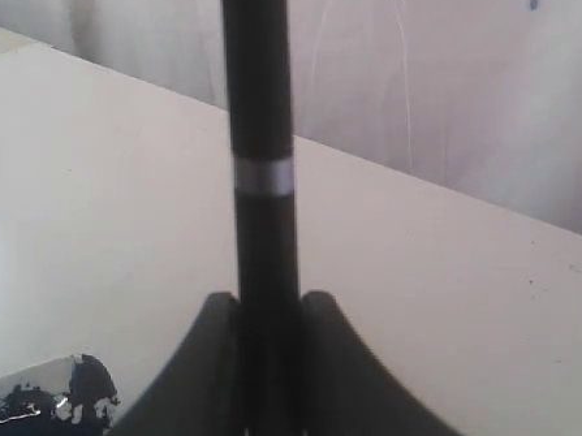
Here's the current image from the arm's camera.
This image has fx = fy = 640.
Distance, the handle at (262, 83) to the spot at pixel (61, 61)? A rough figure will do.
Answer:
~1059 mm
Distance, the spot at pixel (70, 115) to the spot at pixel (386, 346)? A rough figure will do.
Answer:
~577 mm
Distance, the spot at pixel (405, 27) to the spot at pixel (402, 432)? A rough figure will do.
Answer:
~625 mm
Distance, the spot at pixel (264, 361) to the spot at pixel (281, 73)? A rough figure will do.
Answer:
~46 mm
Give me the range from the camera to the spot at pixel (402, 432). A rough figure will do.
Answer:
~75 mm
